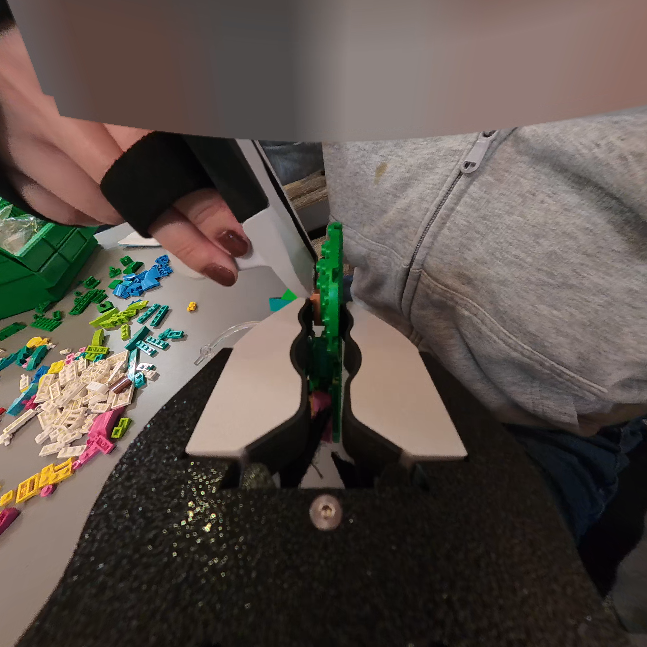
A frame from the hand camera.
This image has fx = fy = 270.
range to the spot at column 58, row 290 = 40.9 centimeters.
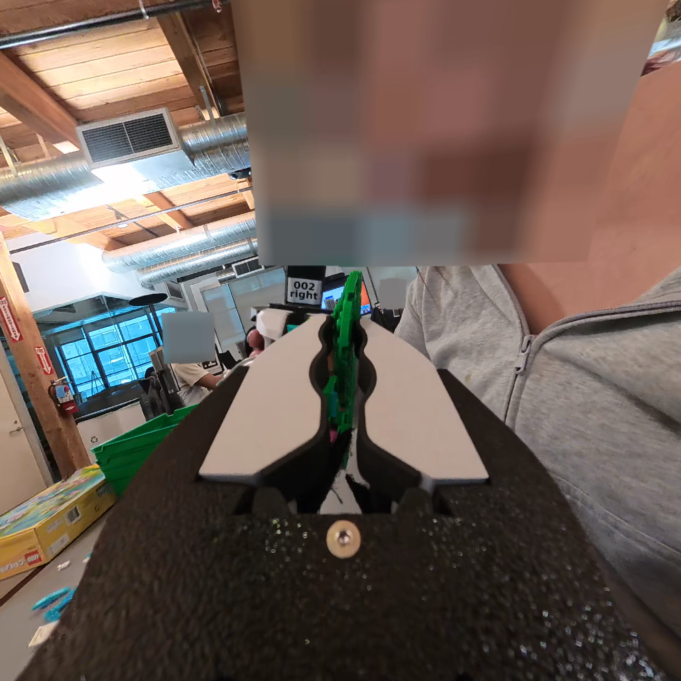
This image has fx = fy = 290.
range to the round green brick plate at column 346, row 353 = 11.3 centimeters.
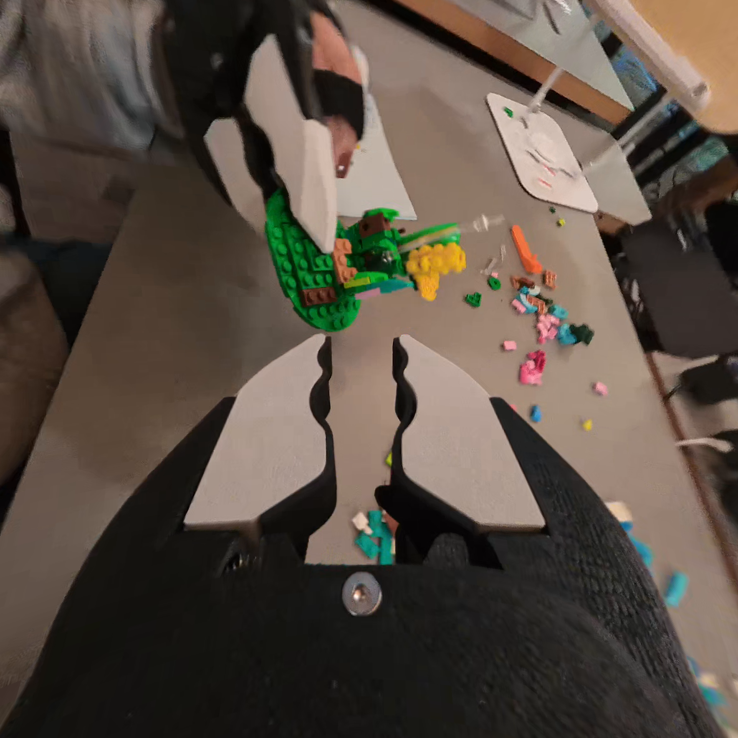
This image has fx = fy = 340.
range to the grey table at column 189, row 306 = 24.0 centimeters.
